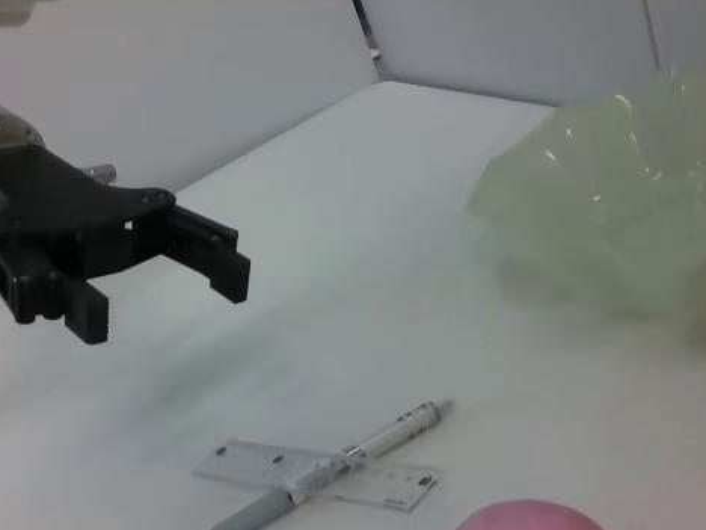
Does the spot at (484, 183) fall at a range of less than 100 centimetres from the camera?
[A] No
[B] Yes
[B]
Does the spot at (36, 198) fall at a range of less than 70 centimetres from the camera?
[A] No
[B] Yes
[B]
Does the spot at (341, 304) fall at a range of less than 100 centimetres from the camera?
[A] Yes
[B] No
[A]
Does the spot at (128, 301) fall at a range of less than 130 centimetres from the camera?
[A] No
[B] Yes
[B]
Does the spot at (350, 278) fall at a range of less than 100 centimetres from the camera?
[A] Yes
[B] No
[A]
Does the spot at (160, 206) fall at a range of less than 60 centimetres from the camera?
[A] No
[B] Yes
[B]
